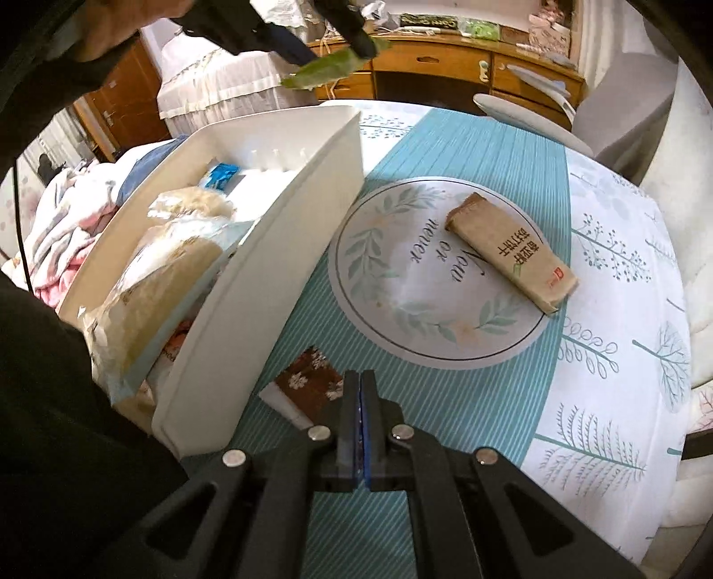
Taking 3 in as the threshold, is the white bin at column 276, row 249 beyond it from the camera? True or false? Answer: True.
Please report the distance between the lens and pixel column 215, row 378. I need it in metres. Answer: Approximately 0.137 m.
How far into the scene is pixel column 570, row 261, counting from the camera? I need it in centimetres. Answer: Approximately 19.7 cm.
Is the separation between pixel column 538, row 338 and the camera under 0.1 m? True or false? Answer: False.
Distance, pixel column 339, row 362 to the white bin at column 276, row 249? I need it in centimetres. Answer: Approximately 8.8 cm.
